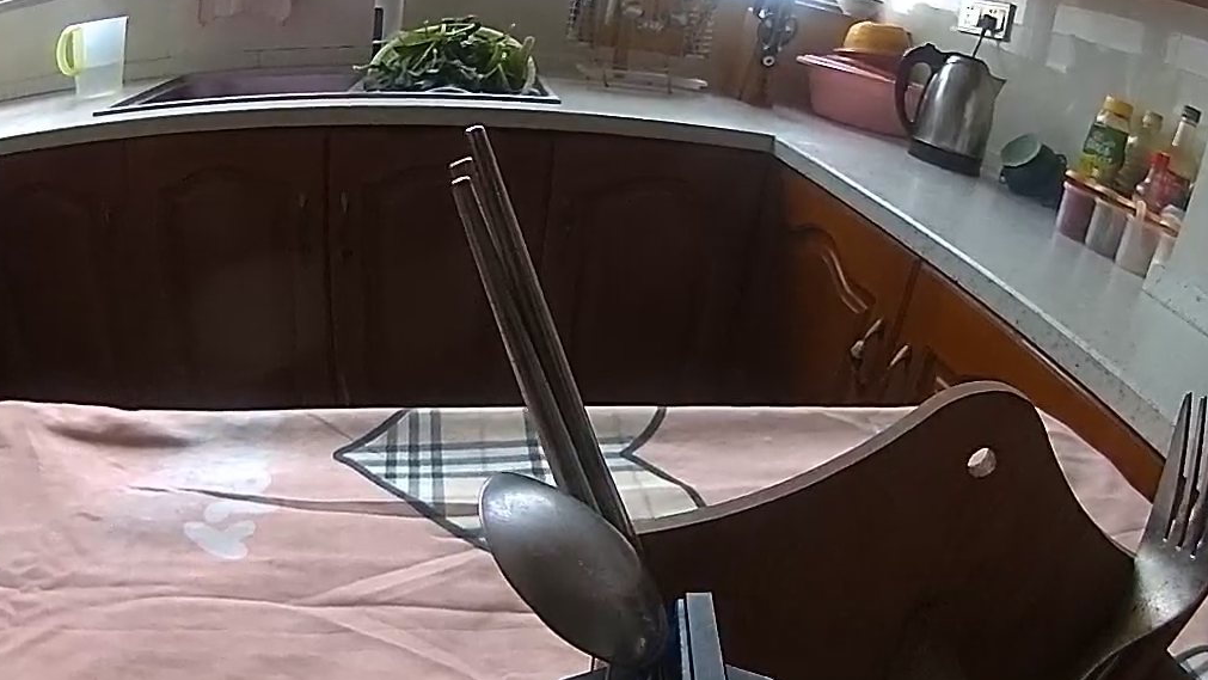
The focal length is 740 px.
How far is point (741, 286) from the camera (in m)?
1.226
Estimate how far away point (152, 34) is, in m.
1.169
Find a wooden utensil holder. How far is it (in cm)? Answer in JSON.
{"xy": [933, 601], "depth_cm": 15.4}
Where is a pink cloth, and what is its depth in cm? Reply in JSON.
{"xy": [157, 601], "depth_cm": 25.8}
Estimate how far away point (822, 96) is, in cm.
144.9
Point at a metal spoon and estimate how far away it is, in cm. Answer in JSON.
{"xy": [575, 565], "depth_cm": 10.3}
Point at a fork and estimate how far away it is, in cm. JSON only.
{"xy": [1190, 506], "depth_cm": 15.3}
